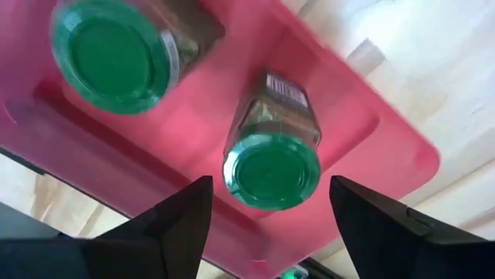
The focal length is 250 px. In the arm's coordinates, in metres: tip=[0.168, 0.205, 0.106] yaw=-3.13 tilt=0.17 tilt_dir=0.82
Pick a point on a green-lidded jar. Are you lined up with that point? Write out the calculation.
Green-lidded jar: pixel (272, 170)
Going straight down, the gripper lands at: (273, 182)
Gap right in the picture ≈ 0.000 m
Gap up in the picture ≈ 0.006 m
Picture right, in the arm's axes = (cos(yaw), sin(yaw)) = (cos(-3.13), sin(-3.13)) = (-1.000, -0.012)
Picture up, in the arm's axes = (-sin(yaw), cos(yaw)) = (0.012, -1.000)
Move = gap right × picture right + gap up × picture up = 0.000 × (-1.000, -0.012) + 0.006 × (0.012, -1.000) = (0.000, -0.006) m
Goal = tip + move = (0.168, 0.205) + (0.000, -0.006) = (0.168, 0.199) m
Distance to move = √(0.000² + (-0.006)²) = 0.006 m
Lined up (within 0.02 m)? 0.006 < 0.02, so yes
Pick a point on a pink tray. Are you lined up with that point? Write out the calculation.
Pink tray: pixel (128, 158)
Going straight down, the gripper lands at: (273, 182)
Gap right in the picture ≈ -0.137 m
Gap up in the picture ≈ -0.051 m (as if seen from straight overhead; perspective puts the point's pixel above the landing spot)
Picture right, in the arm's axes = (cos(yaw), sin(yaw)) = (cos(-3.13), sin(-3.13)) = (-1.000, -0.012)
Picture up, in the arm's axes = (-sin(yaw), cos(yaw)) = (0.012, -1.000)
Move = gap right × picture right + gap up × picture up = -0.137 × (-1.000, -0.012) + (-0.051) × (0.012, -1.000) = (0.136, 0.053) m
Goal = tip + move = (0.168, 0.205) + (0.136, 0.053) = (0.304, 0.258) m
Distance to move = √(0.136² + 0.053²) = 0.146 m
Lined up (within 0.02 m)? 0.146 ≥ 0.02, so no
